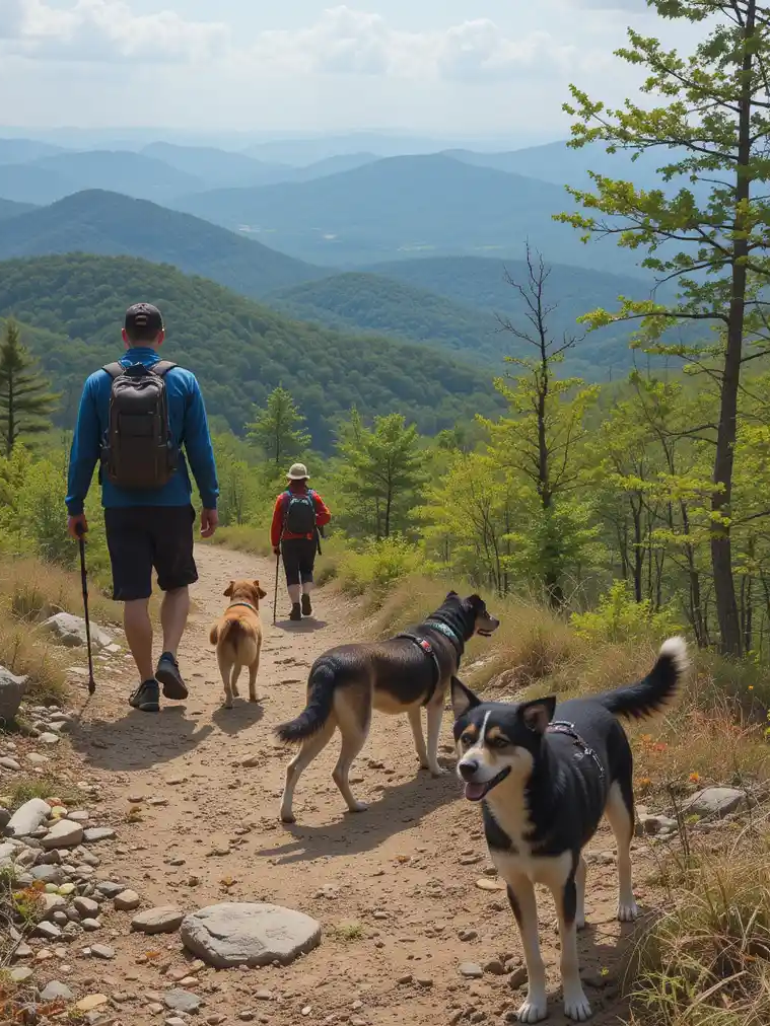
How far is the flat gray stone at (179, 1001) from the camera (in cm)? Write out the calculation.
Edge pixels: (162, 995), (199, 1009)
Actual span ≈ 15.4 cm
Span in pixels = √((199 - 162)² + (1009 - 995)²) = 40 px
Focal length ≈ 950 px
Distance = focal length × actual span / span in pixels = 950 × 15.4 / 40 = 365.8 cm
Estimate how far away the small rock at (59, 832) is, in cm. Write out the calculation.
Edge pixels: (39, 840), (84, 837)
Actual span ≈ 23.0 cm
Span in pixels = √((84 - 39)² + (840 - 837)²) = 45 px
Distance = focal length × actual span / span in pixels = 950 × 23.0 / 45 = 485.6 cm
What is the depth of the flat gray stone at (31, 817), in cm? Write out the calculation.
Edge pixels: (10, 834), (45, 801)
Actual span ≈ 25.4 cm
Span in pixels = √((45 - 10)² + (834 - 801)²) = 48 px
Distance = focal length × actual span / span in pixels = 950 × 25.4 / 48 = 502.7 cm
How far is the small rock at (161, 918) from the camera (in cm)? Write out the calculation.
Edge pixels: (130, 923), (184, 917)
Actual span ≈ 24.2 cm
Span in pixels = √((184 - 130)² + (923 - 917)²) = 54 px
Distance = focal length × actual span / span in pixels = 950 × 24.2 / 54 = 425.7 cm
